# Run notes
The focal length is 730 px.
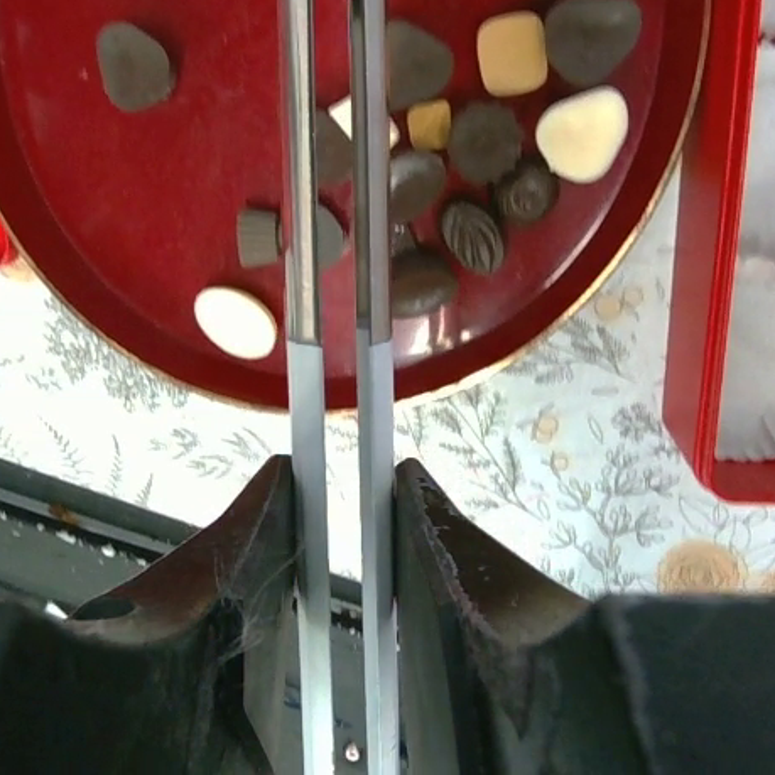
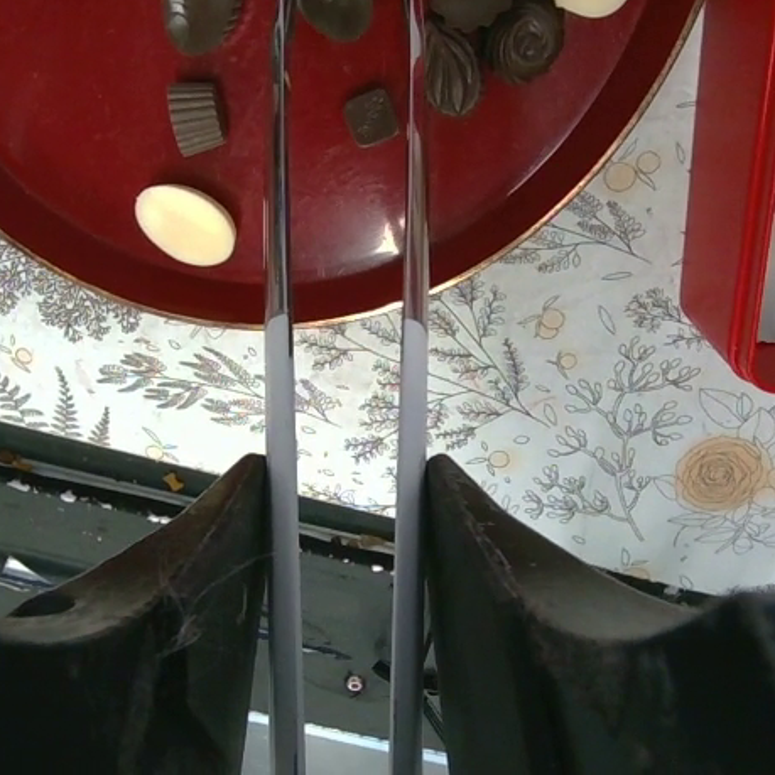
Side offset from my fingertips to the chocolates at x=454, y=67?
I'd say 36 mm to the right.
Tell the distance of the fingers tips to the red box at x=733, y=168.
It measures 170 mm.
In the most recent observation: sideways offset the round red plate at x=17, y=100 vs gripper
Best guess: 126 mm to the left.
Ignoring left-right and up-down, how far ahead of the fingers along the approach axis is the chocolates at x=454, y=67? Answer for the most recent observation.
Roughly 154 mm ahead of the tips.
